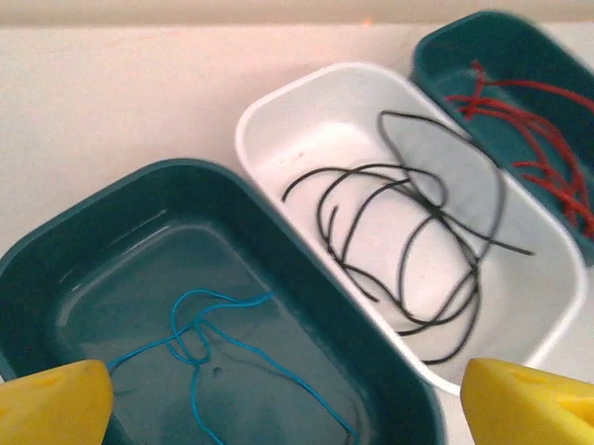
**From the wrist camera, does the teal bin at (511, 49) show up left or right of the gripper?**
right

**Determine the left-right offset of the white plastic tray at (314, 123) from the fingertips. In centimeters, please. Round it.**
right: 3 cm

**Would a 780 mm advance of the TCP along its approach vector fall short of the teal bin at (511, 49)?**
no

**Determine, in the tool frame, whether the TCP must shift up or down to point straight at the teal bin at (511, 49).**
up

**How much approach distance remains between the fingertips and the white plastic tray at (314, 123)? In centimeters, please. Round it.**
approximately 28 cm

